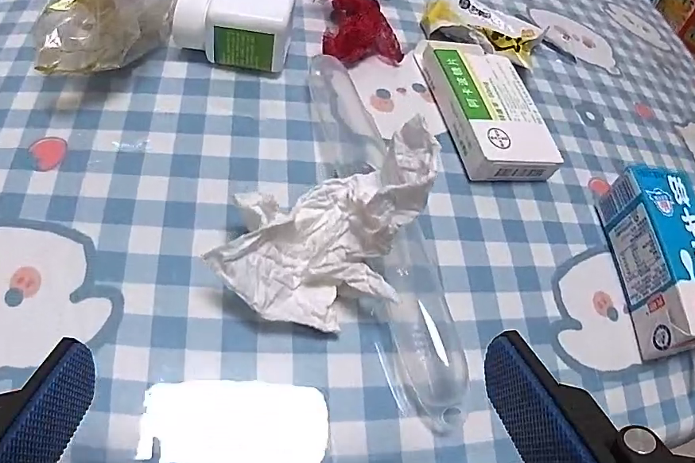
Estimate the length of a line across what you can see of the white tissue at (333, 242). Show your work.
Real size: about 8.1 cm
Opposite edges: (230, 287), (426, 202)
Size in pixels = sqrt((426 - 230)^2 + (287 - 202)^2) = 214 px
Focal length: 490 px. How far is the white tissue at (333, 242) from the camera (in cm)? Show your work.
Distance from the camera = focal length * real size / size in pixels = 490 * 8.1 / 214 = 18.5 cm
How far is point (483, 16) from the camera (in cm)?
35.7
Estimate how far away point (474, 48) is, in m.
0.324
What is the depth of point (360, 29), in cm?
29.6
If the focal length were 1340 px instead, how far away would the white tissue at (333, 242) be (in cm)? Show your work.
Distance from the camera = focal length * real size / size in pixels = 1340 * 8.1 / 214 = 50.7 cm
